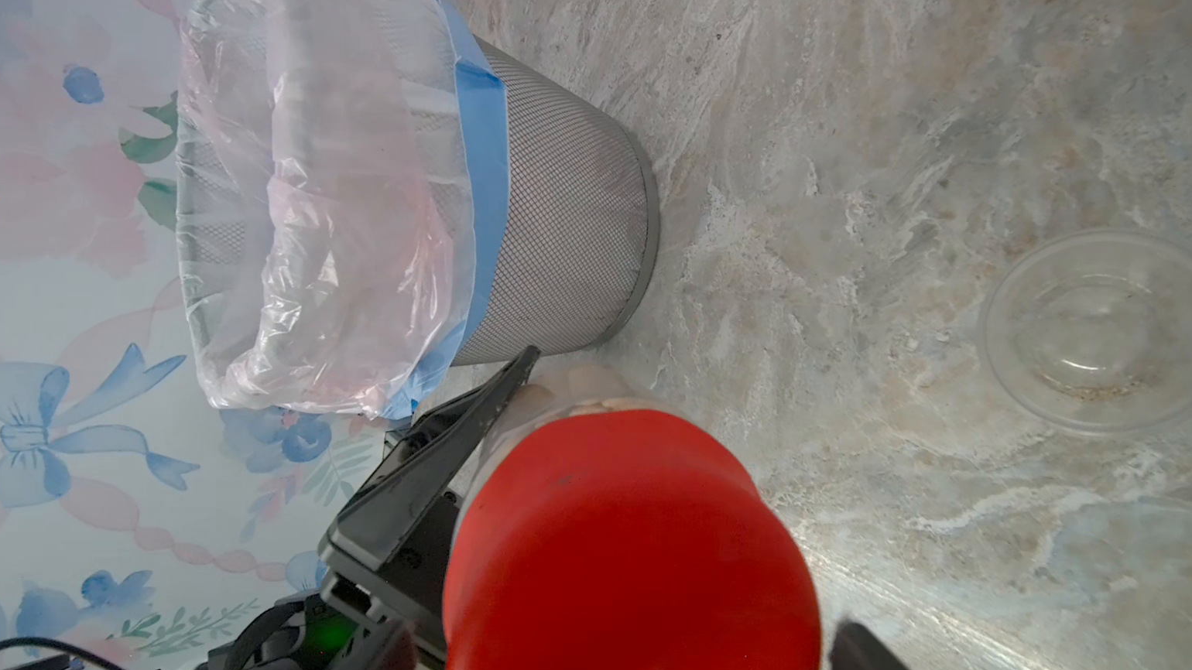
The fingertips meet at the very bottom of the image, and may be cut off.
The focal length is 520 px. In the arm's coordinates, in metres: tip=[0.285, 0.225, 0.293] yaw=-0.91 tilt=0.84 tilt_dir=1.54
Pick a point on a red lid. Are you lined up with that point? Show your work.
Red lid: pixel (633, 627)
Where the gripper would land if lowered straight down: (632, 649)
Error right in the picture ≈ 0.009 m
Error up in the picture ≈ 0.010 m
Picture right, in the arm's axes = (cos(yaw), sin(yaw)) = (cos(-0.91), sin(-0.91)) = (0.614, -0.790)
Picture up, in the arm's axes = (-sin(yaw), cos(yaw)) = (0.790, 0.614)
Move = error right * picture right + error up * picture up = 0.009 * (0.614, -0.790) + 0.010 * (0.790, 0.614) = (0.013, -0.001) m
Goal = tip + move = (0.285, 0.225) + (0.013, -0.001) = (0.298, 0.224) m
Distance to move = sqrt(0.013^2 + (-0.001)^2) = 0.013 m
Lined up (within 0.02 m)? 0.013 < 0.02, so yes
